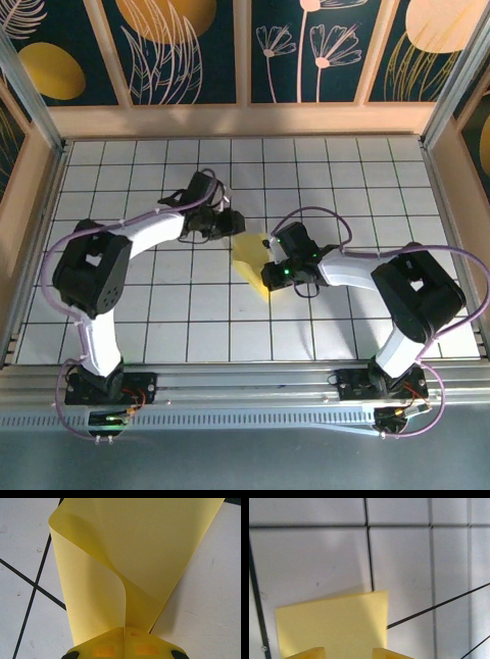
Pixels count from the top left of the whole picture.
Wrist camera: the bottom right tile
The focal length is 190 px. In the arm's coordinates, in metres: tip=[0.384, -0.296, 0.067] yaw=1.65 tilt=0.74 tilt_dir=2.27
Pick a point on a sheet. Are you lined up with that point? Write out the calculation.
Sheet: pixel (336, 624)
Spot straight below the gripper: (299, 629)
Error right in the picture ≈ 0.032 m
Error up in the picture ≈ -0.002 m
Picture right, in the arm's axes = (cos(yaw), sin(yaw)) = (cos(1.65), sin(1.65)) = (-0.079, 0.997)
Picture up, in the arm's axes = (-sin(yaw), cos(yaw)) = (-0.997, -0.079)
Move = error right × picture right + error up × picture up = 0.032 × (-0.079, 0.997) + (-0.002) × (-0.997, -0.079) = (-0.001, 0.032) m
New position = tip + move = (0.384, -0.296) + (-0.001, 0.032) = (0.383, -0.264) m
Length of the move = √((-0.001)² + 0.032²) = 0.032 m
Lined up (within 0.02 m)? 0.032 ≥ 0.02, so no
